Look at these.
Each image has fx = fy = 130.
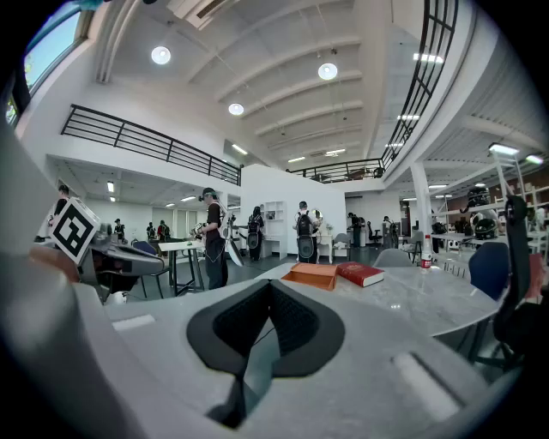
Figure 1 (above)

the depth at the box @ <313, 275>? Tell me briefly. Estimated at 61cm.
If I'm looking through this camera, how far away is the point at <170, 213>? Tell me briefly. Depth: 740cm.
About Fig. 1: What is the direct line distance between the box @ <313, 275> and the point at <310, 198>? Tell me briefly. Just about 361cm.
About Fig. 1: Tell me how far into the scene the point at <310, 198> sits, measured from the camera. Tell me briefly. 398cm.
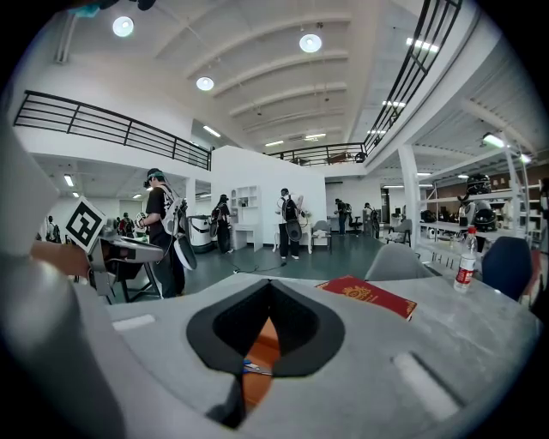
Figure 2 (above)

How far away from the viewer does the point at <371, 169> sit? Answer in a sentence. The depth is 358cm.
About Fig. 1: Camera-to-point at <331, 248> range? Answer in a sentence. I'd say 322cm.
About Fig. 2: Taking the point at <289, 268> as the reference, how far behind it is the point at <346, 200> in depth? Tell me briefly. Just about 279cm.
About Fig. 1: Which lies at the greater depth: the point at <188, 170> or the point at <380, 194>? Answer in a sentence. I think the point at <380, 194>.
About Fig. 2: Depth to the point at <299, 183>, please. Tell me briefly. 349cm from the camera.
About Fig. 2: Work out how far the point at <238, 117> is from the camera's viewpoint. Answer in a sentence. It's about 572cm away.
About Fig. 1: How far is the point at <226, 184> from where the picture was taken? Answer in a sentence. I'd say 481cm.
